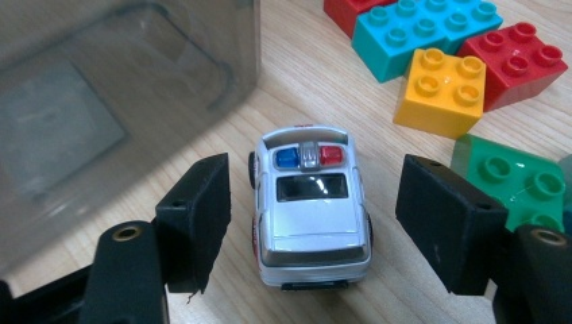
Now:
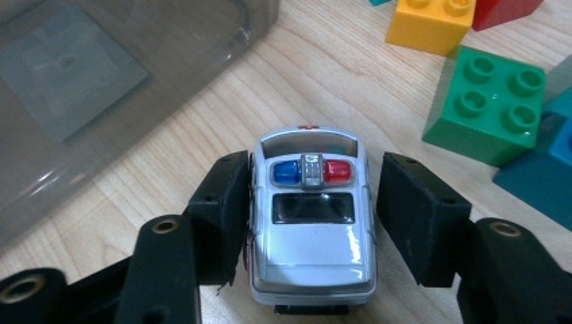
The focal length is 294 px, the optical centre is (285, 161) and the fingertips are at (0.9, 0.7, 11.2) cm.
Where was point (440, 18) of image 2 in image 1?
[450, 107]
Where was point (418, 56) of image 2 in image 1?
[427, 138]
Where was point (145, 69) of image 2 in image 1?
[122, 129]
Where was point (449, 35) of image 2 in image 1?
[460, 123]
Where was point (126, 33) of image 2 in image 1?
[110, 90]
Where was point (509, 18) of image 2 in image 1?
[516, 100]
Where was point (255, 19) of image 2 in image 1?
[238, 80]
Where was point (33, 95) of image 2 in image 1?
[10, 148]
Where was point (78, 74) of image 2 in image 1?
[61, 132]
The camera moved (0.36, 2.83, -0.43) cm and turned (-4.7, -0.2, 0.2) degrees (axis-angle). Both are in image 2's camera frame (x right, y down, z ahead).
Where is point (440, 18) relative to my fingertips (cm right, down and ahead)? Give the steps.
In image 1: (450, 107)
Lens distortion: small
With the camera's turn undone = (450, 107) rotated by (4.7, 0.2, -0.2) degrees = (454, 81)
Disparity in y = 81 - 18 = 63 px
Pixels from centre = 81 - 161 = -80 px
Depth = (focal length × move down - pixels from centre × move ahead) / disparity = (294 × 2.83 - (-80) × (-0.43)) / 63 = (832.02 - 34.4) / 63 = 797.62 / 63 = 12.7 cm
Right of the camera = (x - centre x) × depth / focal length = (440 - 285) × 12.7 / 294 = 6.7 cm
Down from the camera = (y - centre y) × depth / focal length = (18 - 161) × 12.7 / 294 = -6.2 cm
From the fingertips = (right, down, depth) - fingertips = (6.7, -6.2, 12.7) - (0.9, 0.7, 11.2) = (5.8, -6.9, 1.5) cm
Is that point where the fingertips would close? no
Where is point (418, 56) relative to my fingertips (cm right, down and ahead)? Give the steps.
In image 1: (427, 138)
Lens distortion: small
With the camera's turn undone = (427, 138) rotated by (4.7, 0.2, -0.2) degrees = (430, 113)
Disparity in y = 113 - 56 = 57 px
Pixels from centre = 113 - 161 = -48 px
Depth = (focal length × move down - pixels from centre × move ahead) / disparity = (294 × 2.83 - (-48) × (-0.43)) / 57 = (832.02 - 20.64) / 57 = 811.38 / 57 = 14.2 cm
Right of the camera = (x - centre x) × depth / focal length = (418 - 285) × 14.2 / 294 = 6.4 cm
Down from the camera = (y - centre y) × depth / focal length = (56 - 161) × 14.2 / 294 = -5.1 cm
From the fingertips = (right, down, depth) - fingertips = (6.4, -5.1, 14.2) - (0.9, 0.7, 11.2) = (5.5, -5.8, 3.0) cm
Is that point where the fingertips would close? no
